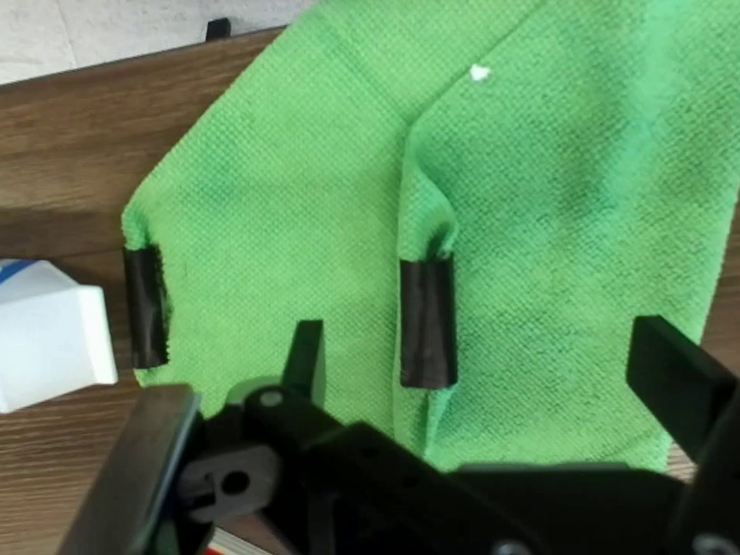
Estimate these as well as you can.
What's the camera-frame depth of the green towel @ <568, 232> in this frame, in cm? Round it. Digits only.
20
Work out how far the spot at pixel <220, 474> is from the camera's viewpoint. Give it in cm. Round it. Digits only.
11
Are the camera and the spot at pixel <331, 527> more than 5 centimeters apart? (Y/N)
Y
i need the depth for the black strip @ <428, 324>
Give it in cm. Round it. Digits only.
20
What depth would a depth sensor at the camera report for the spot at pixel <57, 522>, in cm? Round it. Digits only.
27
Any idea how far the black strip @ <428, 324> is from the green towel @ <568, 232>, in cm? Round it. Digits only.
6
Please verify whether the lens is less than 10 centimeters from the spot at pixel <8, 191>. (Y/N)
N
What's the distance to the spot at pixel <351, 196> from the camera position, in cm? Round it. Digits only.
20
